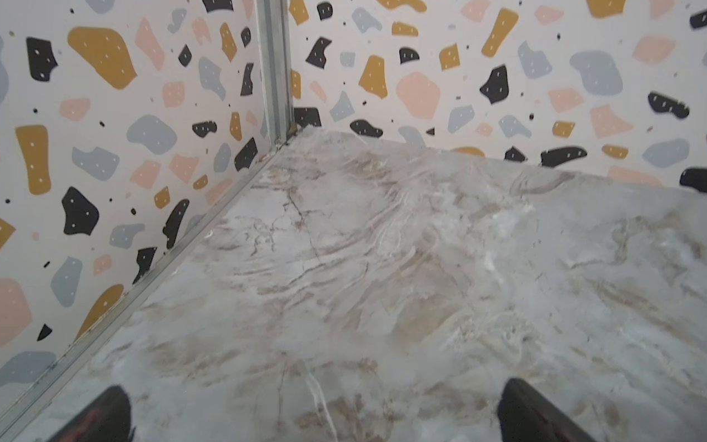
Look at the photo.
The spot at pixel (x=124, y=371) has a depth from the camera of 0.254 meters.
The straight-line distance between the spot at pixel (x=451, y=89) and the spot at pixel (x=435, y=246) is 0.220 meters.
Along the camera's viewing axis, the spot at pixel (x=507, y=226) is 0.390 meters out.
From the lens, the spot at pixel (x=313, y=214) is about 0.391 meters away.
